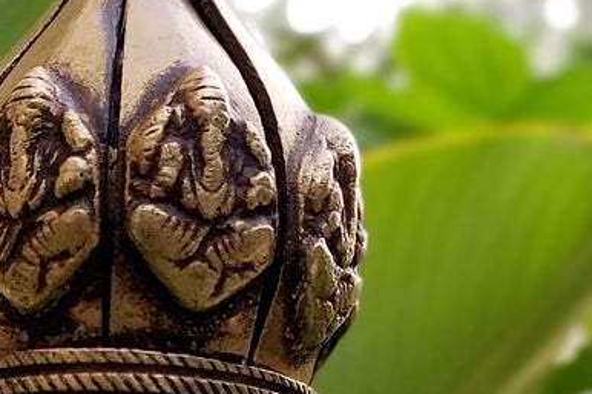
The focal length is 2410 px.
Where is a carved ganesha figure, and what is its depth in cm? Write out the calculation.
Position in the image: (201, 193)
Edge pixels: (187, 71), (213, 305)
Size in the image = √((213 − 187)² + (305 − 71)²) = 235 px
Real size ≈ 3.1 cm
Distance from the camera = focal length × real size ÷ size in the image = 2410 × 3.1 ÷ 235 = 31.8 cm
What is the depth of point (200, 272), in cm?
31.4
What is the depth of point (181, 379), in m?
0.315
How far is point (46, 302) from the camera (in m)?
0.318
